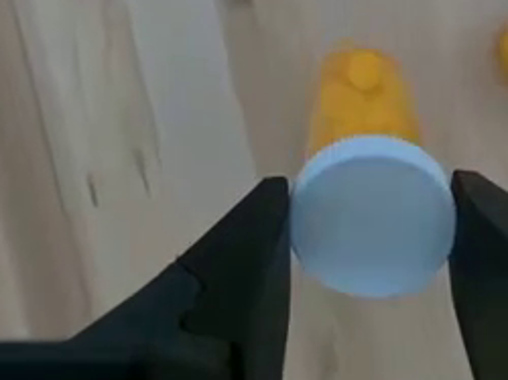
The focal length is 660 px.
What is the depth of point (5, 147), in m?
0.33
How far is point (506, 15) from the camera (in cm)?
17.1
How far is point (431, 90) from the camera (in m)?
0.17
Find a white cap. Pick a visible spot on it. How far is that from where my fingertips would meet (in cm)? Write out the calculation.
Where the fingertips would meet: at (360, 204), depth ≈ 10.9 cm
White cap: at (372, 218), depth ≈ 9.8 cm
Ahead = object depth - fingertip depth = 9.8 - 10.9 = -1.1 cm
Right of the fingertips ≈ 0.1 cm
Down from the fingertips ≈ 0.0 cm
Distance = sqrt(ahead^2 + right^2 + down^2) = sqrt((-1.1)^2 + 0.1^2 + 0.0^2) = 1.1 cm
